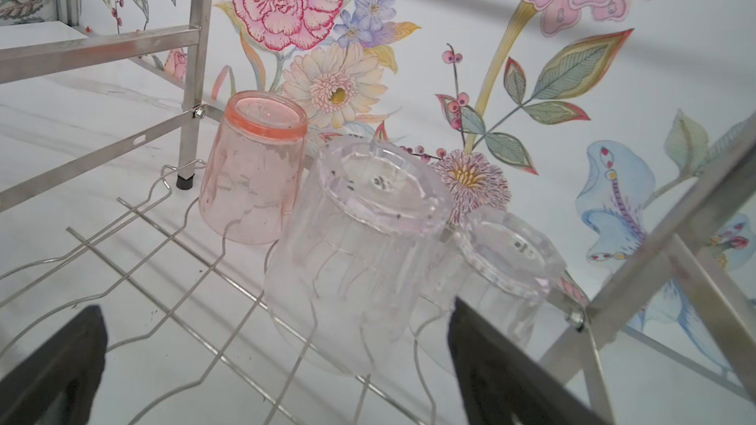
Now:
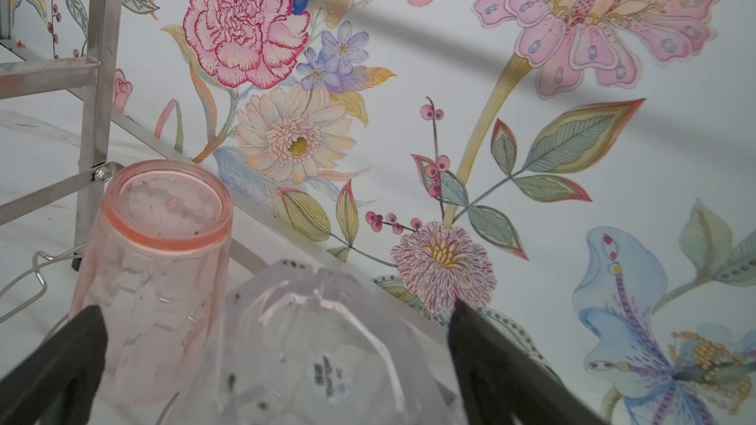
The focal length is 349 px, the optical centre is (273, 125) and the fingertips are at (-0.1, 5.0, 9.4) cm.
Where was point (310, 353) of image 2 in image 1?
[369, 174]
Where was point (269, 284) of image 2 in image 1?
[341, 144]
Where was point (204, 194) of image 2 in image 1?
[285, 111]
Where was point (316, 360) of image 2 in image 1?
[374, 177]
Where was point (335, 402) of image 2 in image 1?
[387, 191]
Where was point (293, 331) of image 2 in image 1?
[358, 168]
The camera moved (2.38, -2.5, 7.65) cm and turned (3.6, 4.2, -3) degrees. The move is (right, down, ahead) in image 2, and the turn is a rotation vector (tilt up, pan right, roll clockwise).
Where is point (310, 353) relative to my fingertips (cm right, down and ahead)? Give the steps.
Match in image 1: (369, 174)
Lens distortion: small
Without the rotation = (369, 174) rotated by (-3.6, -4.2, 3) degrees = (340, 200)
Disparity in y = 200 - 353 = -153 px
Pixels from centre = 200 - 125 = 75 px
Depth = (focal length × move down - pixels from centre × move ahead) / disparity = (349 × (-2.5) - 75 × 7.65) / (-153) = (-872.5 - 573.75) / (-153) = -1446.25 / (-153) = 9.5 cm
Right of the camera ≈ 1.0 cm
Down from the camera ≈ 5.8 cm
From the fingertips = (right, down, depth) - fingertips = (1.0, 5.8, 9.5) - (-0.1, 5.0, 9.4) = (1.1, 0.8, 0.1) cm
Between the fingers? yes
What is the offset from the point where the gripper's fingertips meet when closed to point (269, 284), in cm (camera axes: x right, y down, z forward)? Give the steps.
Match in image 1: (341, 144)
Lens distortion: small
Without the rotation = (341, 144) rotated by (-3.6, -4.2, 3) degrees = (313, 169)
Disparity in y = 169 - 284 = -115 px
Pixels from centre = 169 - 125 = 44 px
Depth = (focal length × move down - pixels from centre × move ahead) / disparity = (349 × (-2.5) - 44 × 7.65) / (-115) = (-872.5 - 336.6) / (-115) = -1209.1 / (-115) = 10.5 cm
Right of the camera ≈ -0.1 cm
Down from the camera ≈ 4.5 cm
From the fingertips = (right, down, depth) - fingertips = (-0.1, 4.5, 10.5) - (-0.1, 5.0, 9.4) = (0.0, -0.5, 1.1) cm
Between the fingers? maybe
